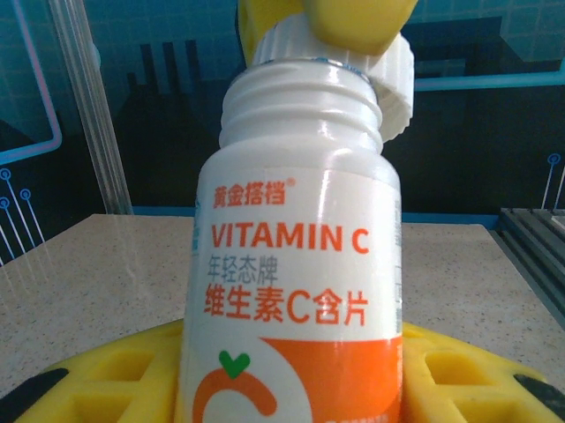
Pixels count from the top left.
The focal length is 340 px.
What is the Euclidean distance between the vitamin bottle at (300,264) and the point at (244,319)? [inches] Best guess: 0.5 in.
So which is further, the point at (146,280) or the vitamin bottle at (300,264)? The more distant is the point at (146,280).
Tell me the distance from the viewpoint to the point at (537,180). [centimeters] Somewhere near 54.4 cm.
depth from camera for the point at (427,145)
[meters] The depth is 0.560 m.
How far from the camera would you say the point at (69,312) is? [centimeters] Somewhere near 39.2 cm.
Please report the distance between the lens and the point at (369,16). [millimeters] It's 62 mm away.
